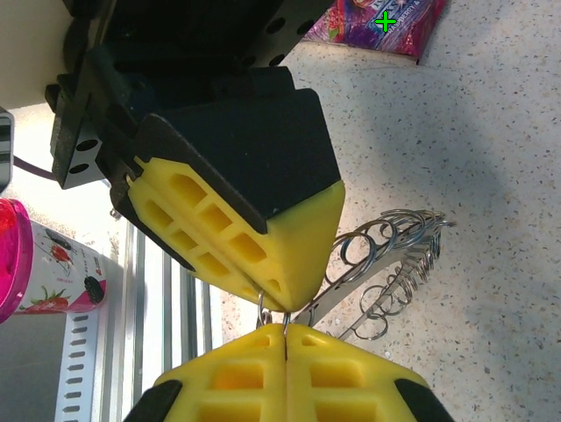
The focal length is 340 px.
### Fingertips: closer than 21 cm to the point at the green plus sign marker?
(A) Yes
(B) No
B

